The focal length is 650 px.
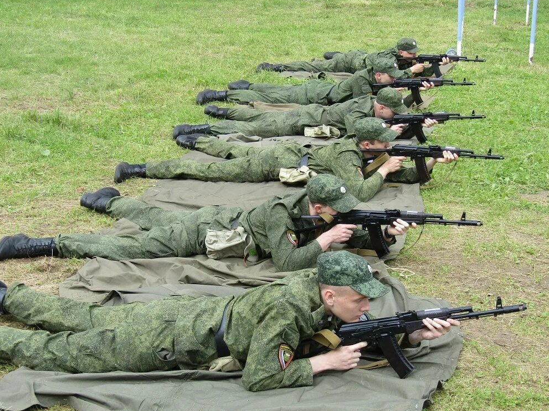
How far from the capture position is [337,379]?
4581 mm

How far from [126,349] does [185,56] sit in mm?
11729

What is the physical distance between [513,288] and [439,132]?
15.1ft

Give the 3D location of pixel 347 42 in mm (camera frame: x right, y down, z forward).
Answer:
(1969, -4393, 17523)

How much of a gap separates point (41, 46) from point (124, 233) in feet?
34.8

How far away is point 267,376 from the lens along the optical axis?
4389 mm

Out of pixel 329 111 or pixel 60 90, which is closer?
pixel 329 111

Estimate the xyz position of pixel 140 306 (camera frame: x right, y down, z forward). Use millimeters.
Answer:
(-1016, 762, 4935)

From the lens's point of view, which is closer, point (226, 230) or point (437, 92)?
point (226, 230)

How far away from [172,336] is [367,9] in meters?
19.8

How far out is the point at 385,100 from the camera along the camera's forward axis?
28.9ft

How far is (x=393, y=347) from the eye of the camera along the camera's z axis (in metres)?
4.54

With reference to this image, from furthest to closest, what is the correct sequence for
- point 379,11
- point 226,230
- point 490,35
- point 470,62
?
point 379,11
point 490,35
point 470,62
point 226,230

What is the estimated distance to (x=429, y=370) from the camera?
474 centimetres

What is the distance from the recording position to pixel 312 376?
178 inches

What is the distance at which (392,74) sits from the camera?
10.7m

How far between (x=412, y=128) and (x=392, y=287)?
12.7 ft

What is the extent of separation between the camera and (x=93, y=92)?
41.0 ft

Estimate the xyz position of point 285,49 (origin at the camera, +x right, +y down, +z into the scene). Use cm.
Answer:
(26, -394, 1637)

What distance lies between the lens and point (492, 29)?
61.5ft

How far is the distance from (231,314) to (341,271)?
0.89 metres

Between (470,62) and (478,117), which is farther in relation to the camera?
(470,62)

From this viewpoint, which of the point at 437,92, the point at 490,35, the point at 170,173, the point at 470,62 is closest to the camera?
the point at 170,173
